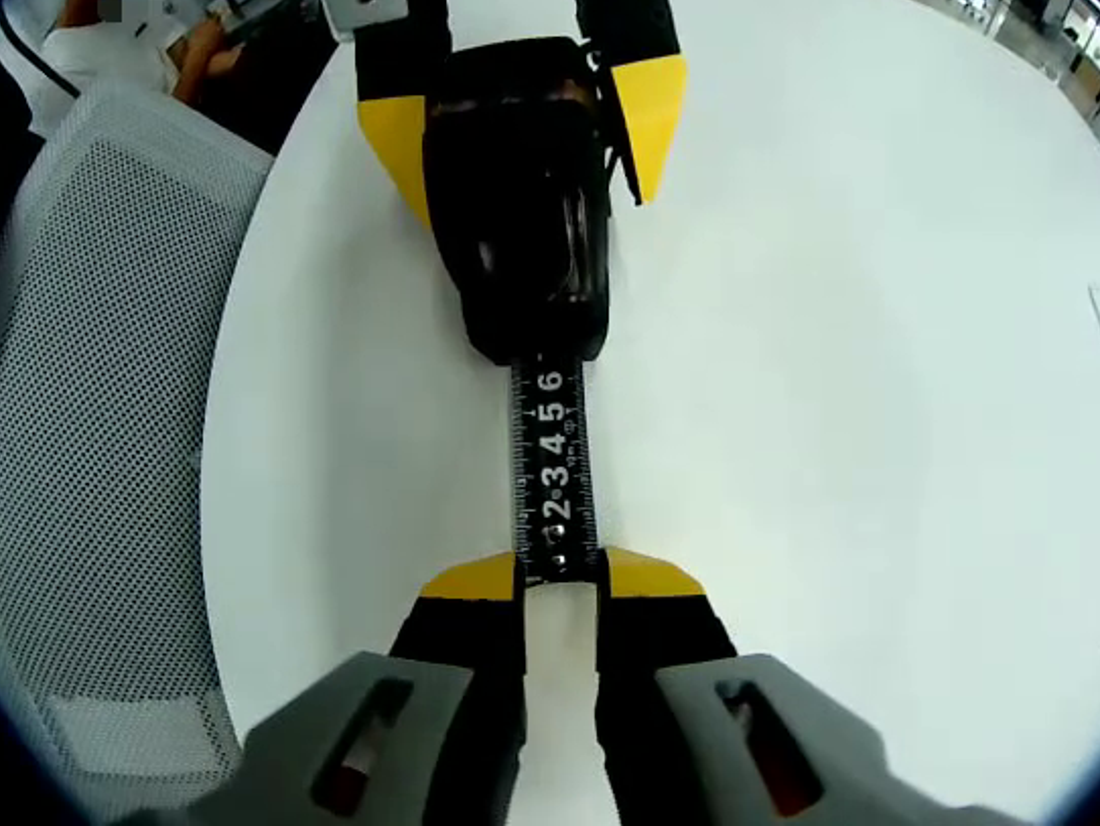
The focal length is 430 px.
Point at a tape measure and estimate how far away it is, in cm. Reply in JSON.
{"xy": [557, 551], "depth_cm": 11.6}
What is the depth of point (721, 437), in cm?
13.4
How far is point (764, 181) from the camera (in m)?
0.17
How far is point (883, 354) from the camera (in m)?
0.14
